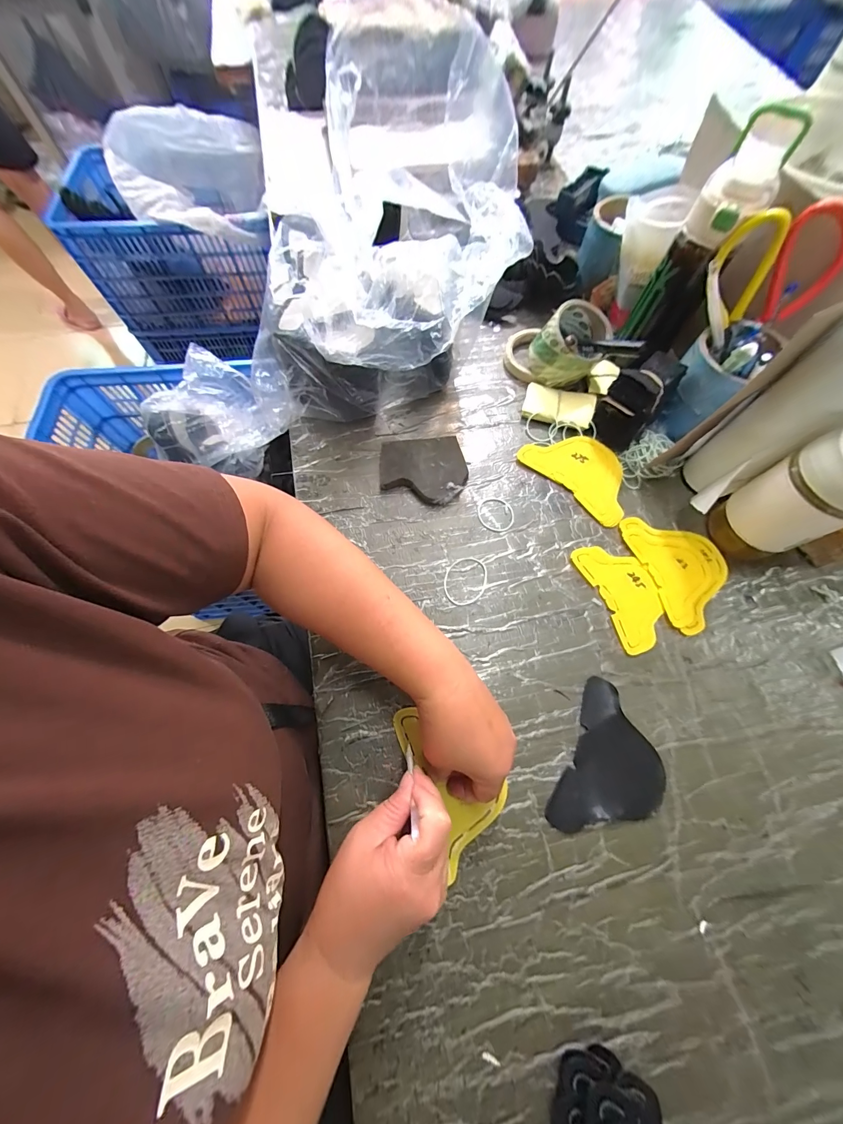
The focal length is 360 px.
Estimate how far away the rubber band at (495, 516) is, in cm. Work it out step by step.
Endpoints: (477, 516), (514, 516)
True span: about 4.7 cm
Span in the image = 514 - 477 = 37 px
Depth = focal length * true span / span in the image = 360 * 4.7 / 37 = 45.7 cm
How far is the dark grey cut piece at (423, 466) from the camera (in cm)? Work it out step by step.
Endpoints: (379, 470), (468, 470)
True span: about 11.4 cm
Span in the image = 468 - 379 = 89 px
Depth = focal length * true span / span in the image = 360 * 11.4 / 89 = 46.1 cm
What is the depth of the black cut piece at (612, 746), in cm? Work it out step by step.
Endpoints: (596, 676), (596, 825)
True span: about 14.4 cm
Span in the image = 825 - 676 = 149 px
Depth = focal length * true span / span in the image = 360 * 14.4 / 149 = 34.8 cm
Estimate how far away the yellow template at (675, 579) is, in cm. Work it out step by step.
Endpoints: (630, 517), (697, 634)
True span: about 16.1 cm
Span in the image = sqrt((697 - 630)^2 + (634 - 517)^2) = 135 px
Depth = focal length * true span / span in the image = 360 * 16.1 / 135 = 42.9 cm
